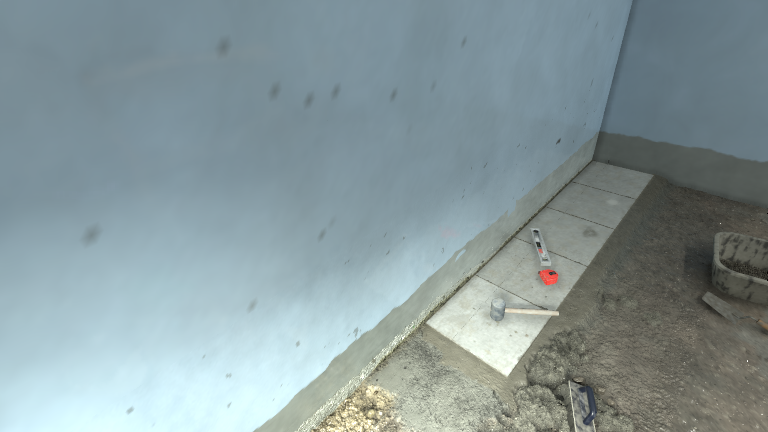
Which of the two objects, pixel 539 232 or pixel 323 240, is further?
pixel 539 232

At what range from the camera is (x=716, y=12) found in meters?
2.024

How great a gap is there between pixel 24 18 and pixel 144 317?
528 mm

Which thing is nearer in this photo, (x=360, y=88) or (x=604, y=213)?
(x=360, y=88)

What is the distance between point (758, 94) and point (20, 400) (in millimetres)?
3202

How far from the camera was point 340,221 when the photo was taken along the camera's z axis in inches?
41.63

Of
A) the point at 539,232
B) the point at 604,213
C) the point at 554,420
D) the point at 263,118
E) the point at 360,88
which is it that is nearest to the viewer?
the point at 263,118

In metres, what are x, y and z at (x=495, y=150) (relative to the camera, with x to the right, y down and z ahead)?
(0.483, -0.284, 1.607)

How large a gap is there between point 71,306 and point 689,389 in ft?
6.213

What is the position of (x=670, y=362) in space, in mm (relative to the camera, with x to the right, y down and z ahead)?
(1137, 581, 1472)

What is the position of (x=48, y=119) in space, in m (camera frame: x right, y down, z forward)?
(-0.489, -0.141, 0.540)

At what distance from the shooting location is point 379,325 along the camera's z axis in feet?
4.615

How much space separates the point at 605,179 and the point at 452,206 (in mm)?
1663

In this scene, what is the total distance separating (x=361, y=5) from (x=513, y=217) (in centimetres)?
149.3

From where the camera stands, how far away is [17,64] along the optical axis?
1.639 ft

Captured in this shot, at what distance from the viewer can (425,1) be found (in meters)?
1.004

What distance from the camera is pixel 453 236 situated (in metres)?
1.597

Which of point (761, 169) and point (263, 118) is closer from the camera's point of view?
point (263, 118)

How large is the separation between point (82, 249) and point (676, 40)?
293.8 centimetres

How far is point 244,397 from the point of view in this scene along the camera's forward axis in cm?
102.0

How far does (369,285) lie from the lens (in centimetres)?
126.8

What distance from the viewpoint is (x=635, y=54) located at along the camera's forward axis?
235.5cm

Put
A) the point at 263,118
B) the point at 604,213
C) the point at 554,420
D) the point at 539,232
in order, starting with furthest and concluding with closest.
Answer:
the point at 604,213
the point at 539,232
the point at 554,420
the point at 263,118
